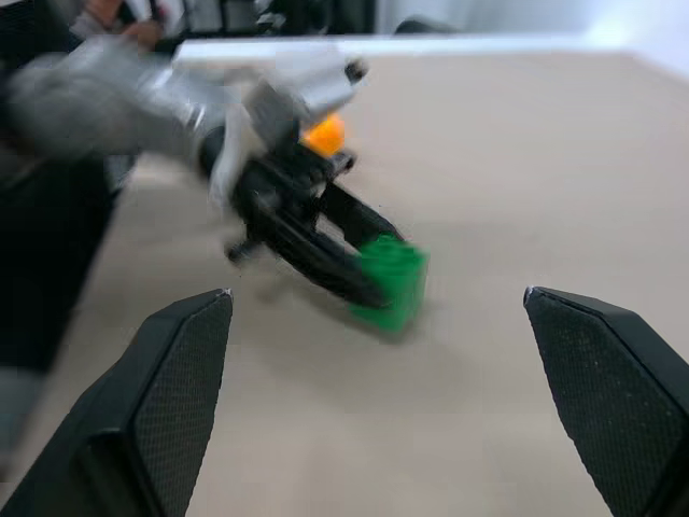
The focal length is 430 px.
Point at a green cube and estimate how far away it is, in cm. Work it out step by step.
Pixel: (391, 261)
Endpoints: (383, 329), (397, 238)
Apparent span = √((397 − 383)² + (329 − 238)²) = 92 px
Real span ≈ 5.3 cm
Distance = focal length × real span ÷ apparent span = 430 × 5.3 ÷ 92 = 24.8 cm
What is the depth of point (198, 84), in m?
0.26
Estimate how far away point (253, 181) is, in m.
0.23
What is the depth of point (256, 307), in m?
0.26
